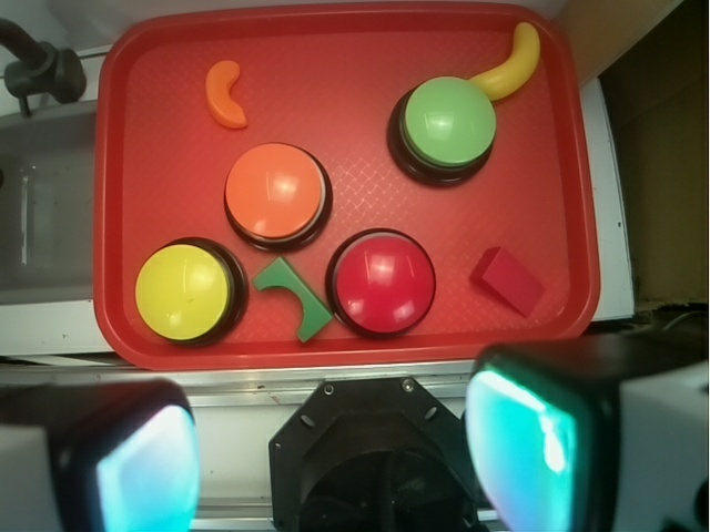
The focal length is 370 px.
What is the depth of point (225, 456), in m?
0.299
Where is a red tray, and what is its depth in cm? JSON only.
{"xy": [343, 61], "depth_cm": 31.3}
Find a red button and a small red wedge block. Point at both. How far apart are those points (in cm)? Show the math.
Red button: at (384, 280), depth ≈ 27.0 cm
Small red wedge block: at (508, 280), depth ≈ 29.3 cm
Offset in the image plane ≈ 10.4 cm
Depth offset = 29.3 - 27.0 = 2.3 cm
Distance = √(offset in the image plane² + depth offset²) = √(10.4² + 2.3²) = 10.7 cm
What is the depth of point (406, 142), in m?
0.287
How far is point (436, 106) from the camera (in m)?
0.279
